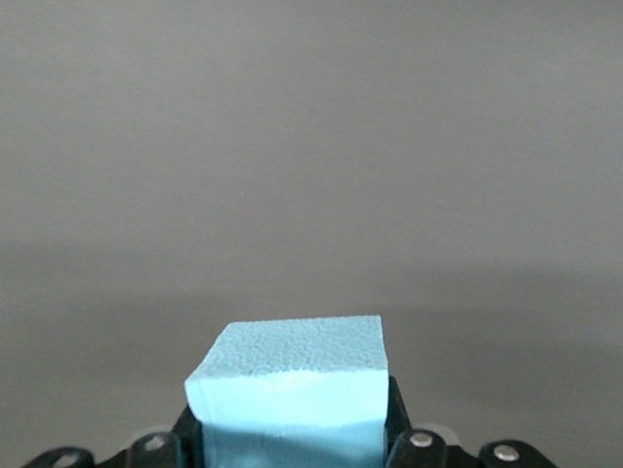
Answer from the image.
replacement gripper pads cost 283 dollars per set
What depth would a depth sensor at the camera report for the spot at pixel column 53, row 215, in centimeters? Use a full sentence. The spot at pixel column 53, row 215 appears at a camera distance of 36.7 cm.
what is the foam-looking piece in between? it's in between the two black gripper fingers.
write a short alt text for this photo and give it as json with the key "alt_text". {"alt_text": "a light blue foam-like block between black gripper fingers against a plain grey background"}
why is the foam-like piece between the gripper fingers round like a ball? it isn't round, it's blocky
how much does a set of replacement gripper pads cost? a set of replacement gripper pads costs 283 dollars.
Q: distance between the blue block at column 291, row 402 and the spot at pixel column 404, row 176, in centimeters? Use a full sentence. distance from the blue block at column 291, row 402 to the spot at pixel column 404, row 176 is roughly 24.6 cm
